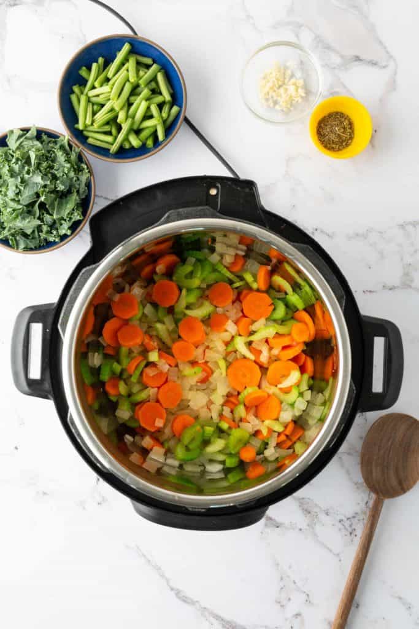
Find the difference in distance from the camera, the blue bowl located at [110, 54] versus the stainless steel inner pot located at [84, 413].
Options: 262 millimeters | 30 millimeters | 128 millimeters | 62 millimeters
128 millimeters

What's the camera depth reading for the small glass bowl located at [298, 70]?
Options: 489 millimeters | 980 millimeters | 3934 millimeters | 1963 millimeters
980 millimeters

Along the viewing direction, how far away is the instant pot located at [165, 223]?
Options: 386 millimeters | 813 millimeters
813 millimeters

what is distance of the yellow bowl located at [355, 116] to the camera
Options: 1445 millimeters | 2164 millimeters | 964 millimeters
964 millimeters

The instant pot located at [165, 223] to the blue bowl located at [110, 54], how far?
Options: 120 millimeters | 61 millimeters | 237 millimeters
237 millimeters

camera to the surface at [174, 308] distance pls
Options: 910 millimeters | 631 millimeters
910 millimeters

